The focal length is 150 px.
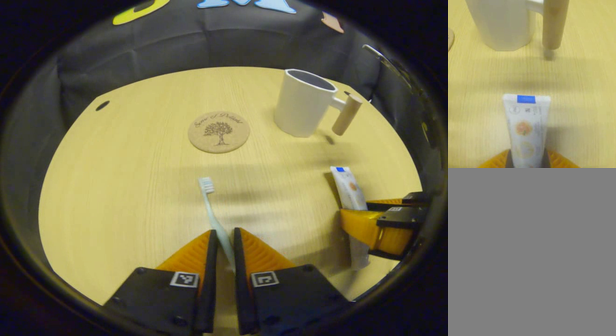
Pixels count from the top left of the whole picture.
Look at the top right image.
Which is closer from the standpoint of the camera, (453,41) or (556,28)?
(556,28)

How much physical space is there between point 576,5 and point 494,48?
0.641 feet

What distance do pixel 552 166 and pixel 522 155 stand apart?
0.030 m

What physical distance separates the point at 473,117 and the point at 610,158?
17.7 cm

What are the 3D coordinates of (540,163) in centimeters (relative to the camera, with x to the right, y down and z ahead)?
(0.9, 8.6, 12.1)

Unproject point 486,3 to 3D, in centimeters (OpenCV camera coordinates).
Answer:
(-4.5, -9.3, 12.3)

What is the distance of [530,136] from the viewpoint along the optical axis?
0.391 ft

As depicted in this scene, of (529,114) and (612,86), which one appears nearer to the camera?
(529,114)

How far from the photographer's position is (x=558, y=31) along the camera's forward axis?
0.147m

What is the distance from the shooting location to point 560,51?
0.198m

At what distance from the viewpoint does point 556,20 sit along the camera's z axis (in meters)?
0.131

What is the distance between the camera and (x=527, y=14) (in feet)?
0.505

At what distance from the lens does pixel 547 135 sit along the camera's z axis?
152 millimetres

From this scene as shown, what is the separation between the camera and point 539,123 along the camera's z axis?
4.73 inches

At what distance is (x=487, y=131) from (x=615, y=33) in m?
0.268

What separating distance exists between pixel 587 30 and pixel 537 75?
0.425 feet

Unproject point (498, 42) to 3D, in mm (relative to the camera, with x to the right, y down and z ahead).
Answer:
(-42, -61, 179)

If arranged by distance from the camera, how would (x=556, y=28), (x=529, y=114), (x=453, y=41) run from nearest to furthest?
(x=529, y=114) → (x=556, y=28) → (x=453, y=41)

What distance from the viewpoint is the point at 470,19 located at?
225 mm

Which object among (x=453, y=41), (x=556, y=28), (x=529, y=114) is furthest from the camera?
(x=453, y=41)

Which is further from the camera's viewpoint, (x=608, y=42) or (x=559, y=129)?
(x=608, y=42)

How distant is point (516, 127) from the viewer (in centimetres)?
11.9

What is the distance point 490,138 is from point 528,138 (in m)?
0.055
